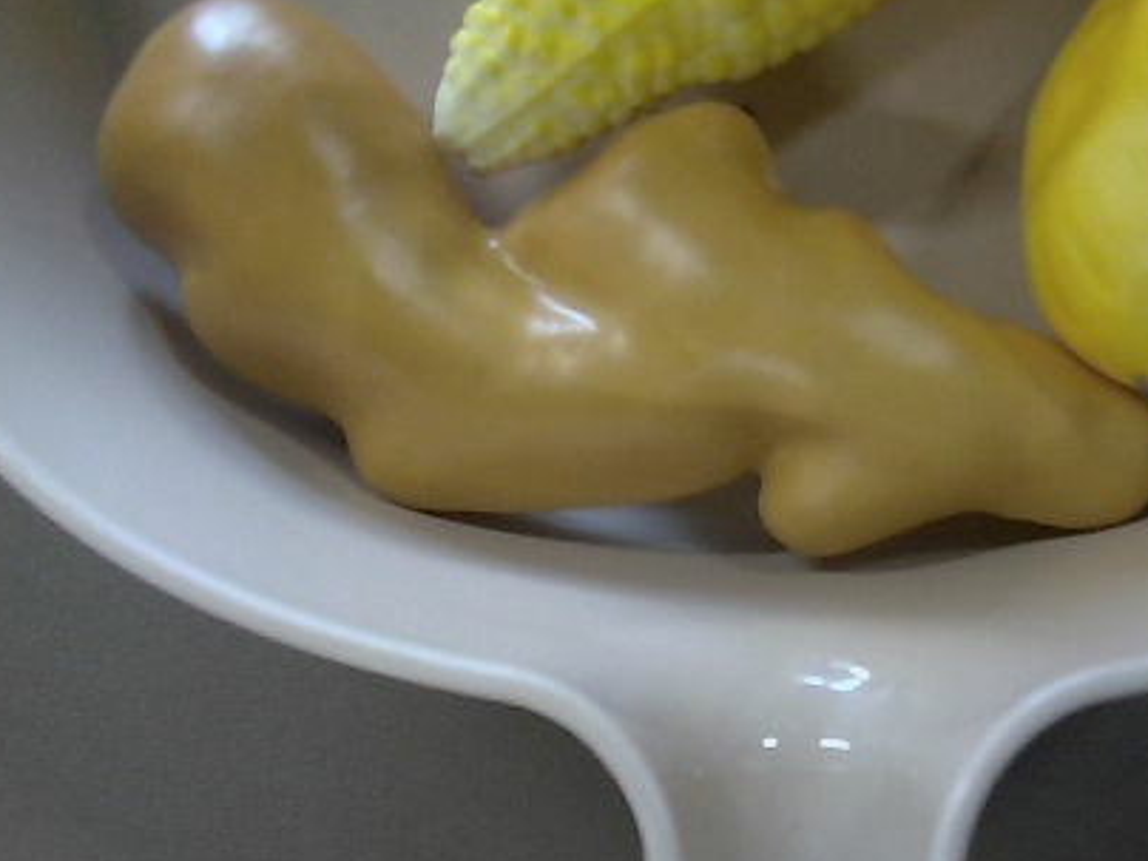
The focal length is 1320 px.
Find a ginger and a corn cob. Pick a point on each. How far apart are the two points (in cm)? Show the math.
Ginger: at (669, 331), depth: about 14.5 cm
Corn cob: at (618, 4), depth: about 14.9 cm
Gap across the image: about 3.8 cm
Depth gap = 14.9 - 14.5 = 0.4 cm
Total distance = sqrt(gap across the image^2 + depth gap^2) = sqrt(3.8^2 + 0.4^2) = 3.8 cm
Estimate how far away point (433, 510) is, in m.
0.160
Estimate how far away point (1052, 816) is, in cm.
19.8
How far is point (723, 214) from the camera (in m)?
0.146
